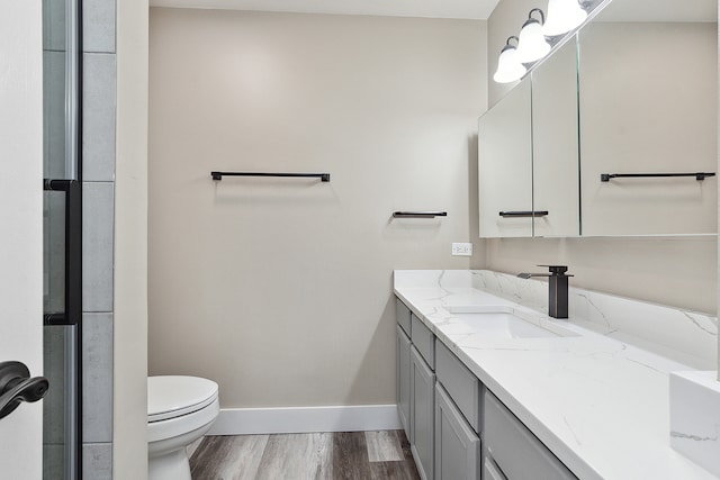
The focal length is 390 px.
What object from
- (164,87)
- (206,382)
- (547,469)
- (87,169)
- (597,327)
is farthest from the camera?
(164,87)

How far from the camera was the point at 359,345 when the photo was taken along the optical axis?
237 centimetres

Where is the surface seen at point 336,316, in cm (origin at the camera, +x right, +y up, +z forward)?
(-14, -47, 236)

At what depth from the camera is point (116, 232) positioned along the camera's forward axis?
101 centimetres

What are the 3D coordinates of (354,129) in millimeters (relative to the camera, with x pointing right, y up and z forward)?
(-31, 673, 2369)

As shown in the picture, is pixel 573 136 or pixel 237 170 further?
pixel 237 170

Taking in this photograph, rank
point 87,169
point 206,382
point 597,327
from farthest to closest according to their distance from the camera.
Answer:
point 206,382 → point 597,327 → point 87,169

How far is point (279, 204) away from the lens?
234 cm

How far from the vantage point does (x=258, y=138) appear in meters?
2.33

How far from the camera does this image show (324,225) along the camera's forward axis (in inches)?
92.7

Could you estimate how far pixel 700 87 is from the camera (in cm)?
92

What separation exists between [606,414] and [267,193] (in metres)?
2.02

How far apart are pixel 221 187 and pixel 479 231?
158cm

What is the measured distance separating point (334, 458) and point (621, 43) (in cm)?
214

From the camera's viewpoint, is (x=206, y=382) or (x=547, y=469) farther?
(x=206, y=382)

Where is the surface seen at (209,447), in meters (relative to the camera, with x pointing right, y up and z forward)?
(-0.83, -1.15, 2.14)

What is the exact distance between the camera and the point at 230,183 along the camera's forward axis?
2.32 m

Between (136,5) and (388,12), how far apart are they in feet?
5.38

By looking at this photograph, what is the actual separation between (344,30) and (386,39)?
26 cm

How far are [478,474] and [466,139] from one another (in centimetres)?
193

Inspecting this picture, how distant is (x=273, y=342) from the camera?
91.7 inches

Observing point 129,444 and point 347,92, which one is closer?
point 129,444

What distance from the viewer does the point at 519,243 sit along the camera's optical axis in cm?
205
